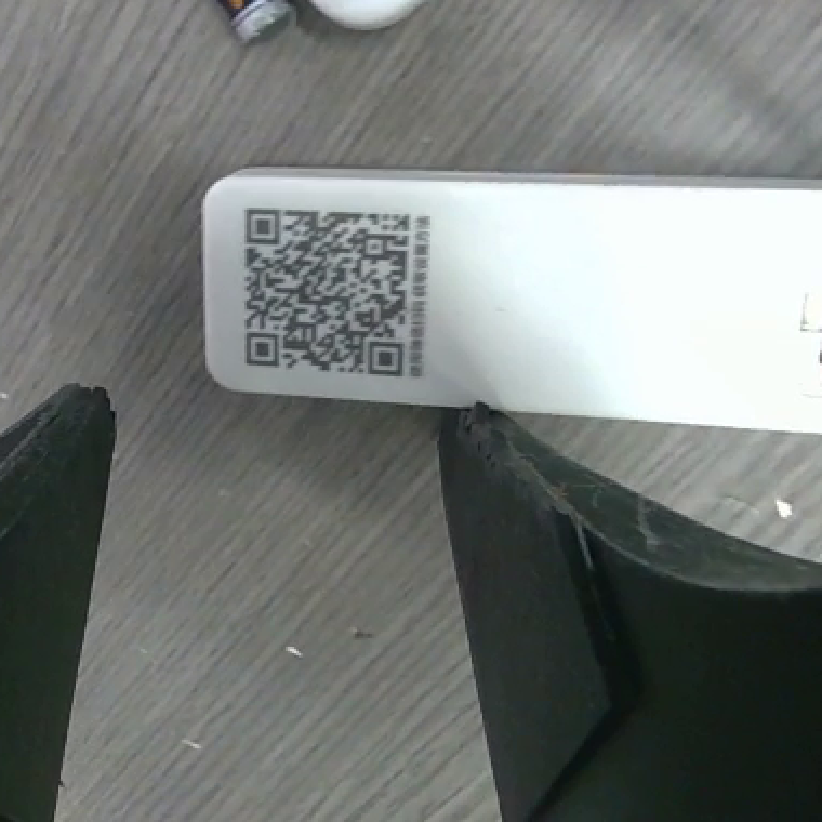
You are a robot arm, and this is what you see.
After spinning the image a half circle, would the white casing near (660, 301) lie left or right of centre? Answer: left
Would moving the gripper left in the camera's view bring it closer to the white casing? Answer: no
